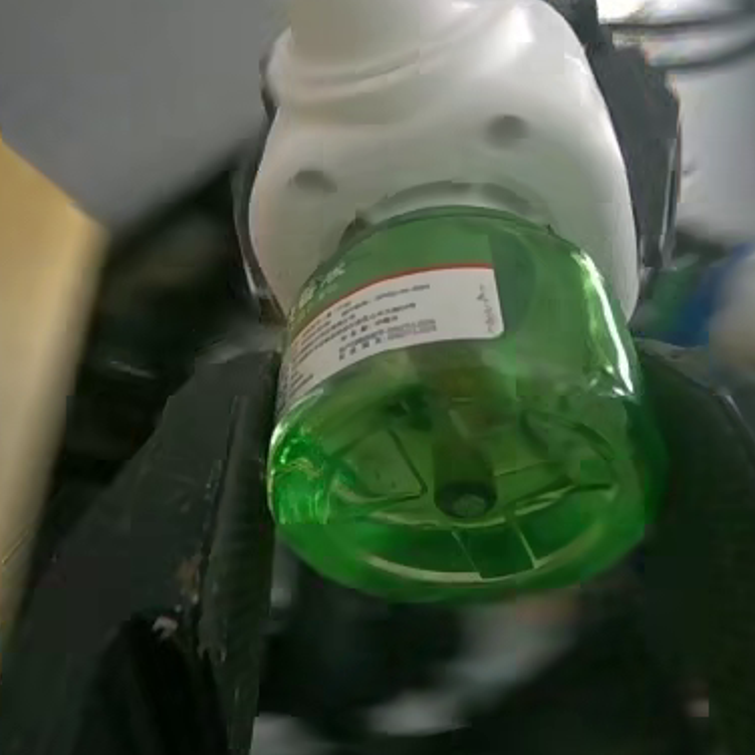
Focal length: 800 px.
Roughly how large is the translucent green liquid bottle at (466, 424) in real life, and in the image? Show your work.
Physical size ≈ 4.4 cm
Opposite edges: (466, 207), (466, 599)
Size in the image = 599 − 207 = 392 px
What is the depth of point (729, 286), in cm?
29.4
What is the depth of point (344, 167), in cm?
10.2
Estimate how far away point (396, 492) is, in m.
0.083
